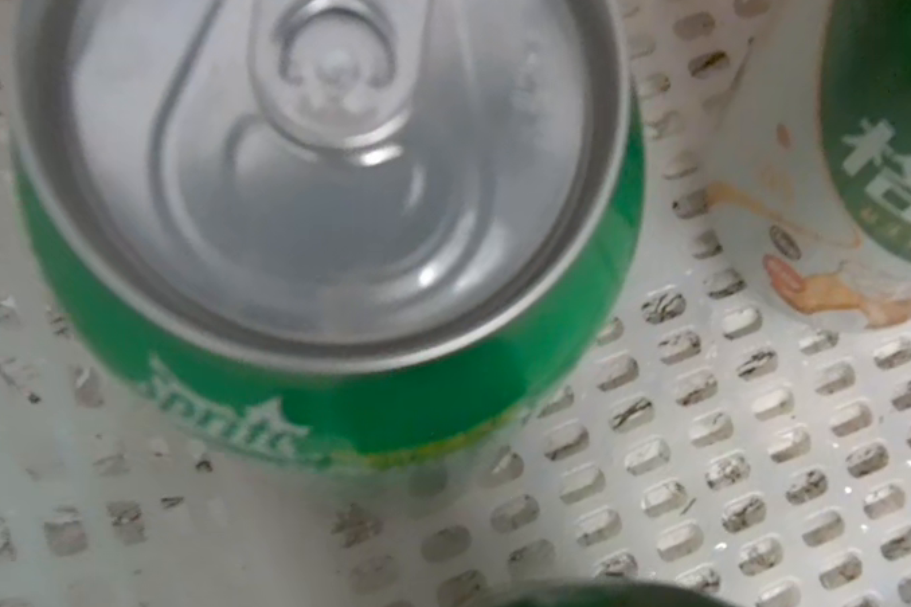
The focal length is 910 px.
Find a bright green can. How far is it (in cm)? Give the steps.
Location: (331, 149)
Opposite edges: (20, 176), (624, 63)
Span in the image = √((624 - 20)² + (176 - 63)²) = 614 px
True span ≈ 5.2 cm
Depth = focal length · true span / span in the image = 910 · 5.2 / 614 = 7.7 cm
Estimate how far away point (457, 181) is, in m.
0.082
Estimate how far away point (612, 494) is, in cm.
19.7
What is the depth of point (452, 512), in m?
0.192
